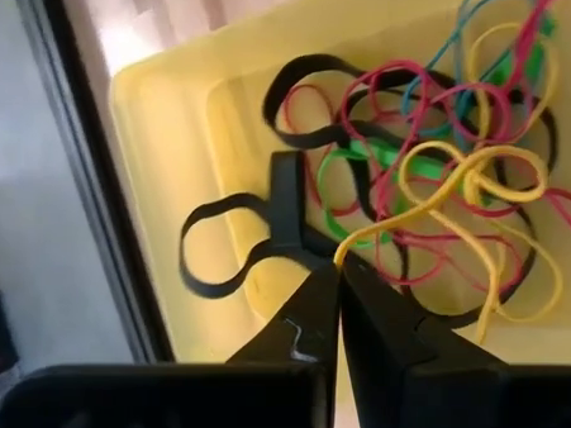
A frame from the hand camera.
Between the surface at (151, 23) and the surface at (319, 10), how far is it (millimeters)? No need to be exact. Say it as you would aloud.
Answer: One hundred thirty-nine millimetres
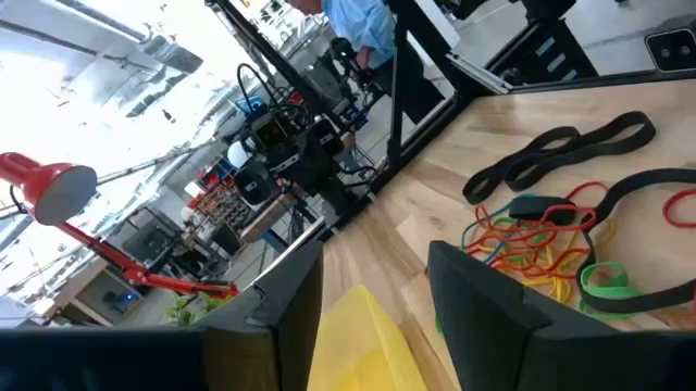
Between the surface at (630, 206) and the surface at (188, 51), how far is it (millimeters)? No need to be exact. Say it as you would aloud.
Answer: Four thousand four hundred five millimetres
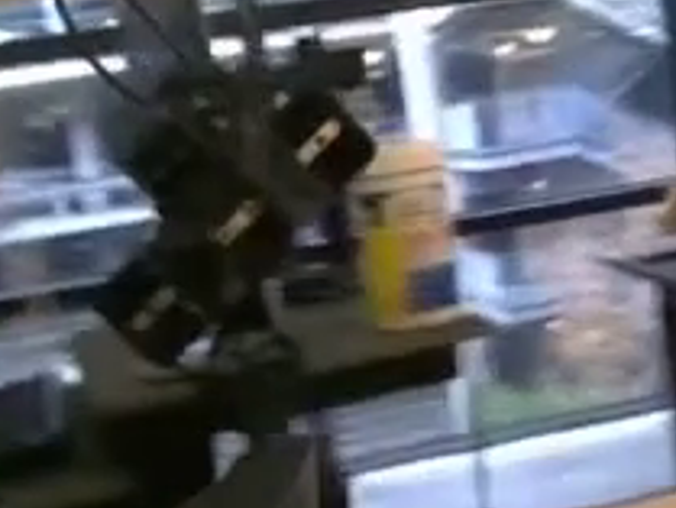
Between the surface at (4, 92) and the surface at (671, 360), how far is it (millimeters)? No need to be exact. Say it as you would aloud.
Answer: Two thousand two hundred fifty-nine millimetres
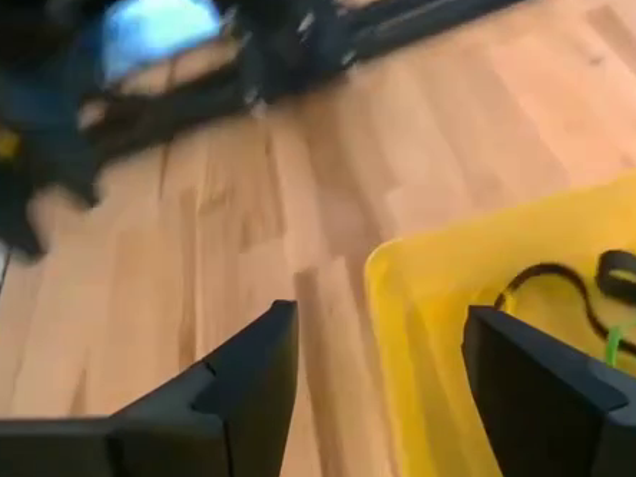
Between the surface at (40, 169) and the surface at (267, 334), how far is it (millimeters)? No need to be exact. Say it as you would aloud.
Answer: One hundred eighty-four millimetres
